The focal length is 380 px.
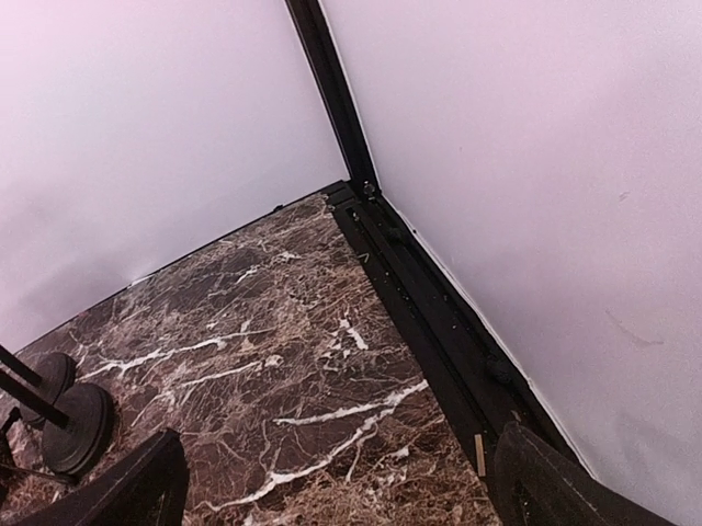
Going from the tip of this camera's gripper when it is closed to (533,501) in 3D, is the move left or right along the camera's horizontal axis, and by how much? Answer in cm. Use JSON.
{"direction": "right", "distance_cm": 4.9}

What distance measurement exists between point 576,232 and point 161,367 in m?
0.365

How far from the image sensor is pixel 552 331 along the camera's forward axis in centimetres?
20.0

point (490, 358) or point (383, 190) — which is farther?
point (383, 190)

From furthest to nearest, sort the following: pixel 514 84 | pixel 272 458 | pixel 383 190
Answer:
pixel 383 190
pixel 272 458
pixel 514 84

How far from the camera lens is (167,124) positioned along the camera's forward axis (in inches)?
15.44

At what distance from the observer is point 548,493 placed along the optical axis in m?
0.066

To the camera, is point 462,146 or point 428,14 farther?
point 462,146

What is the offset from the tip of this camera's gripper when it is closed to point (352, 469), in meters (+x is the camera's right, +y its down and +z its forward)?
(0.007, 0.084, 0.129)

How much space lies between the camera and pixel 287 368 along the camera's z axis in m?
0.298

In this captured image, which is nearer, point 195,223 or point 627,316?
point 627,316

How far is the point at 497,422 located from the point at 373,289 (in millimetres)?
157

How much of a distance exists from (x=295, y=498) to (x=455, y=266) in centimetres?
23.3

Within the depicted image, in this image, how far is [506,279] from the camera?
9.39 inches

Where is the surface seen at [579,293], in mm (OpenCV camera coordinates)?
(118, 14, 160)

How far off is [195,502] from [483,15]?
13.88 inches

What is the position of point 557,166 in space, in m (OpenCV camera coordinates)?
(0.094, -0.043, 0.141)

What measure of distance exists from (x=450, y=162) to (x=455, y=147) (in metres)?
0.019

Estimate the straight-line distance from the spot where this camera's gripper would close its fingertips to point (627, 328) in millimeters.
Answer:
131

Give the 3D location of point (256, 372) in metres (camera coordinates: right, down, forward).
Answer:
(-0.072, 0.092, 0.305)

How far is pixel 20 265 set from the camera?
0.414 meters

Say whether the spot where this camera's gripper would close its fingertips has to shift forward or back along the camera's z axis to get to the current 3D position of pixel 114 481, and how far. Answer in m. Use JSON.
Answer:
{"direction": "back", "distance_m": 0.031}

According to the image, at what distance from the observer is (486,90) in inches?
6.54

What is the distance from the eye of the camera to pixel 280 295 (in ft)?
1.189

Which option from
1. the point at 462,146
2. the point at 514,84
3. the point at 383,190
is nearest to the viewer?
the point at 514,84

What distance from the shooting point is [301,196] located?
1.665ft

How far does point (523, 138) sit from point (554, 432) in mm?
193
